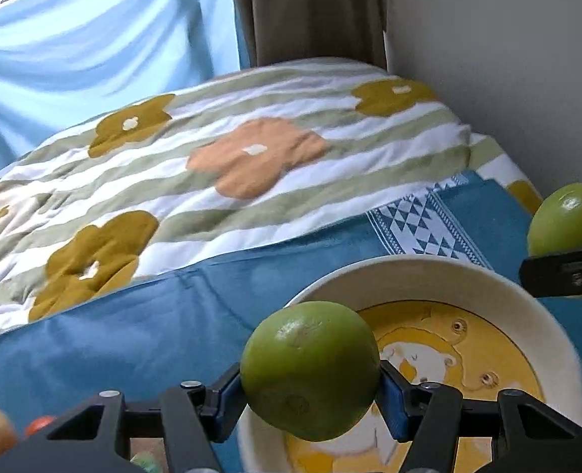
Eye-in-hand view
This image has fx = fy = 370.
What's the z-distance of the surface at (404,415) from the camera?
0.093 m.
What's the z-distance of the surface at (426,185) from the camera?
0.625 m.
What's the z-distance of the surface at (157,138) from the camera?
0.899 m.
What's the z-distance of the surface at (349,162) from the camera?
0.715 m.
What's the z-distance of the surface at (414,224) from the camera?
0.308 m.
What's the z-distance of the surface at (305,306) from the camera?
0.127 m.
